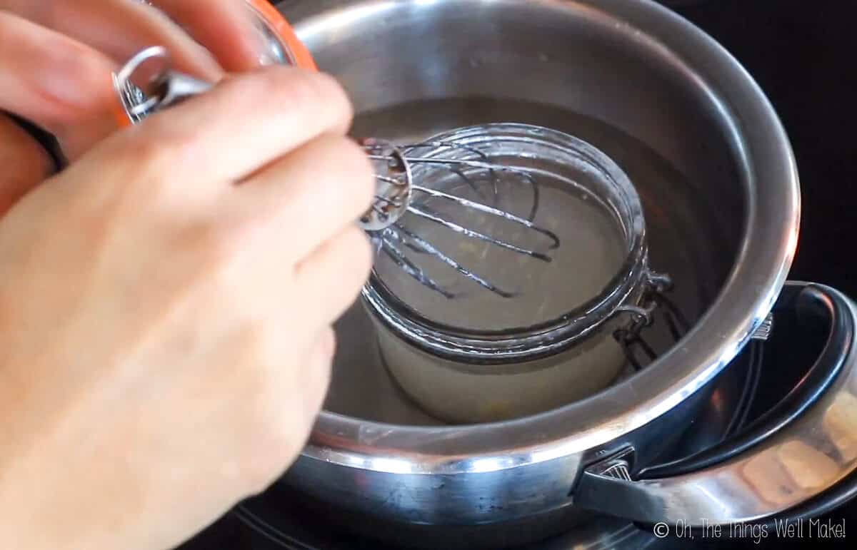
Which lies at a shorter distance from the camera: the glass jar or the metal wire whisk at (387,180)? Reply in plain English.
The nearer one is the metal wire whisk.
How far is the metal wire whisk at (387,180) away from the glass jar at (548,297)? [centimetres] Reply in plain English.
8.8 cm
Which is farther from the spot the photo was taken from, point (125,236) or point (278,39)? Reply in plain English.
The farther one is point (278,39).
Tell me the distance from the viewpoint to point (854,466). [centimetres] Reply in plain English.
34.9 cm or so.
